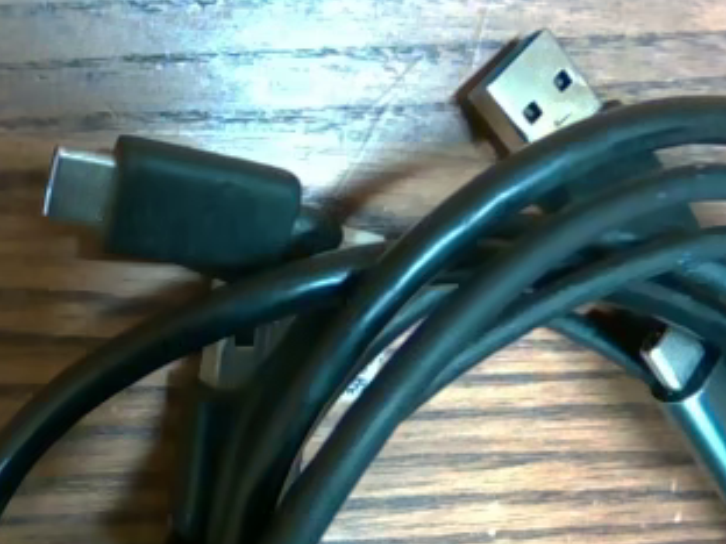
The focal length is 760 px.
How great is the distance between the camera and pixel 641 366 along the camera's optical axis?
0.10 m

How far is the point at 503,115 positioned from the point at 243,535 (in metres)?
0.06

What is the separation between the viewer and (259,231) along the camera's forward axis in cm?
8.3

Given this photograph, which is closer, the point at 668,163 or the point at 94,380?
the point at 94,380

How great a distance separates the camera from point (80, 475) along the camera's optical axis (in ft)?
0.28

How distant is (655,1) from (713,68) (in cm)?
1.3

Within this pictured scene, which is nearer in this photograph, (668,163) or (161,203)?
(161,203)

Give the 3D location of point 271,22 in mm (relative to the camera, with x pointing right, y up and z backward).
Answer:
(-11, 29, -89)

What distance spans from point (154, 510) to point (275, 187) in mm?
43

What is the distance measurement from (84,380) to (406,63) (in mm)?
54

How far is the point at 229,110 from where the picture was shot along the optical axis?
8.8 centimetres

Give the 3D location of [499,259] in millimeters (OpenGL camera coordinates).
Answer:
(13, 1, -79)

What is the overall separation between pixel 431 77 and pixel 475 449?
0.164 ft

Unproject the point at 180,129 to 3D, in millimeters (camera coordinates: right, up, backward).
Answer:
(-21, 17, -86)

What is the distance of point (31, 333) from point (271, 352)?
2.8 cm

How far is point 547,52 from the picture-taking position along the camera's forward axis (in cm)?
9.9

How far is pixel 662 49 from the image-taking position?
11.0cm

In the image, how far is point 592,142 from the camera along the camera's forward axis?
83 mm

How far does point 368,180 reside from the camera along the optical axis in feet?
0.32

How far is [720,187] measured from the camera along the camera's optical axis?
0.09m
